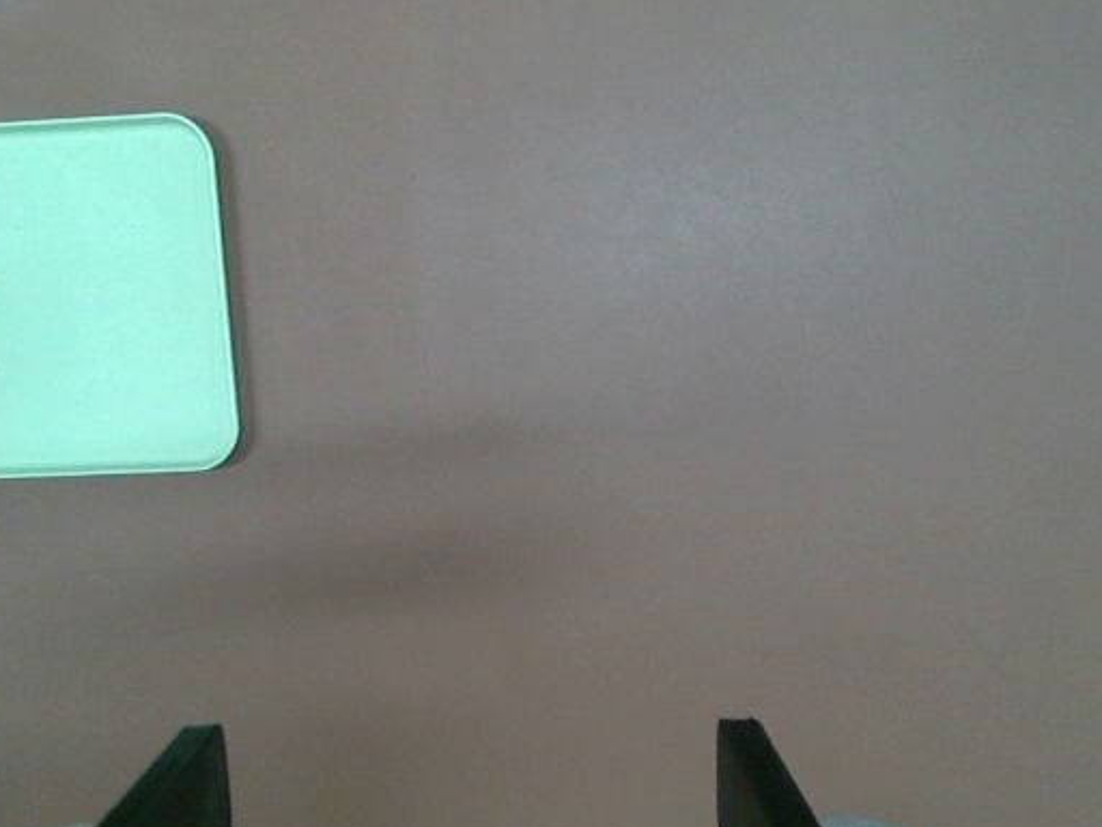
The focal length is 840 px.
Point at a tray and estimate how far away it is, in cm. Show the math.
Pixel: (33, 328)
Opposite edges: (24, 123), (37, 474)
Size in pixels = √((37 - 24)² + (474 - 123)²) = 351 px
Physical size ≈ 26.7 cm
Depth = focal length · physical size / size in pixels = 840 · 26.7 / 351 = 63.9 cm
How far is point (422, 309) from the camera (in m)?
0.62
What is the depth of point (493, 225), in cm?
61.3
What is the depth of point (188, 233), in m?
0.62
